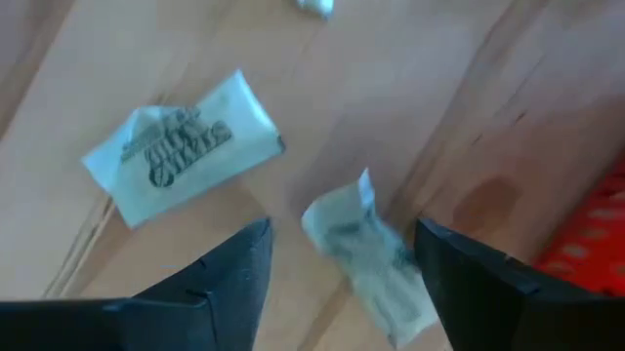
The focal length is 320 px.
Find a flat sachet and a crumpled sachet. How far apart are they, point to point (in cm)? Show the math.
Flat sachet: pixel (180, 146), depth ≈ 10.0 cm
Crumpled sachet: pixel (367, 254), depth ≈ 10.6 cm
Offset in the image plane ≈ 7.0 cm
Depth offset = 10.6 - 10.0 = 0.6 cm
Straight-line distance = √(offset in the image plane² + depth offset²) = √(7.0² + 0.6²) = 7.0 cm
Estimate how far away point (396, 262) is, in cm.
10.5
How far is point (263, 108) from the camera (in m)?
0.103
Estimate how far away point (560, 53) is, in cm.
10.3
